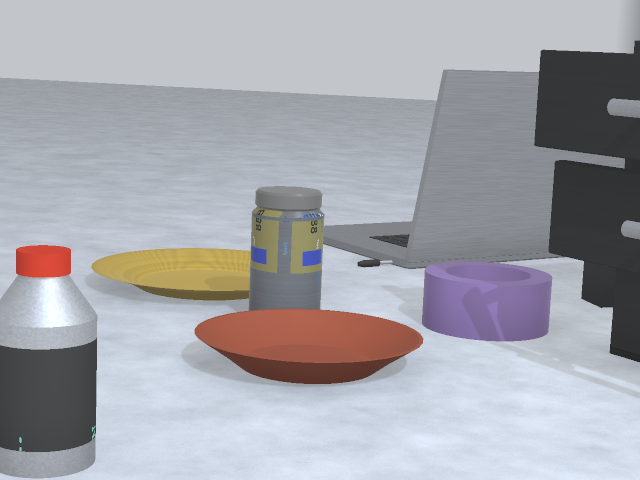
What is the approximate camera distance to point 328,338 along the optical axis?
1.001 metres

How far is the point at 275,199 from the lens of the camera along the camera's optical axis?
3.456 feet

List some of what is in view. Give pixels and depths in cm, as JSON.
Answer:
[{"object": "bottle", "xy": [46, 369], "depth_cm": 67.7}]

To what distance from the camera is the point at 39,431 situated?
682 mm

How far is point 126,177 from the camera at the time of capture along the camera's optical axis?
2.116m

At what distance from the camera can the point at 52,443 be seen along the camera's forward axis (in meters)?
0.685

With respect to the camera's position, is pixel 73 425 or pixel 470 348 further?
pixel 470 348

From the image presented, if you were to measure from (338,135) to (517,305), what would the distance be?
87.58 inches

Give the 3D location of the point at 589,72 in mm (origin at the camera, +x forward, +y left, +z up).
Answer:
(878, -190, 118)

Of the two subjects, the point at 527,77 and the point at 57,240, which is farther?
the point at 57,240

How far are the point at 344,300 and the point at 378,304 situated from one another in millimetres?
34

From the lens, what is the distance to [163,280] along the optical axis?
1.229 m

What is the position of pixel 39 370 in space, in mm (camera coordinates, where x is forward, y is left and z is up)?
(677, 152, -71)

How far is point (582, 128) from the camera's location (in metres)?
0.886

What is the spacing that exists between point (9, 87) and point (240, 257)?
396.8cm

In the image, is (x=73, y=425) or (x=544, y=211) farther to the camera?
(x=544, y=211)

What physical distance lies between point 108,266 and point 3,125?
199.3 centimetres

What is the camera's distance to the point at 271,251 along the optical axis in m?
1.059
